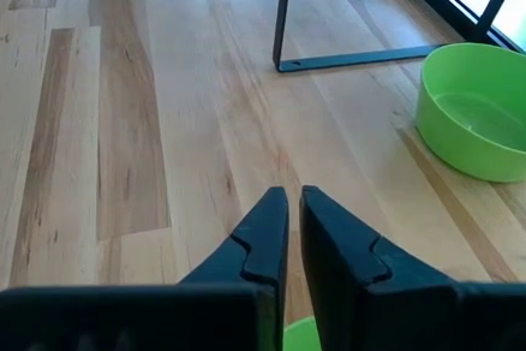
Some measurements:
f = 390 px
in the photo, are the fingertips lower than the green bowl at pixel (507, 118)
Yes.
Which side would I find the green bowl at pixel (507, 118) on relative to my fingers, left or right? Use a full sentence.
Relative to the end effector, the green bowl at pixel (507, 118) falls on the right.
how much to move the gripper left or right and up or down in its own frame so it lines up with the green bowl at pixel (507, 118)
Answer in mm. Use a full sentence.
The sideways and vertical offset from the gripper's axis to the green bowl at pixel (507, 118) is 196 millimeters right and 43 millimeters down.
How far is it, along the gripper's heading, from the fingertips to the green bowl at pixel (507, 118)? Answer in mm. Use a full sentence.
The gripper's remaining advance to be level with the green bowl at pixel (507, 118) is 212 millimeters.
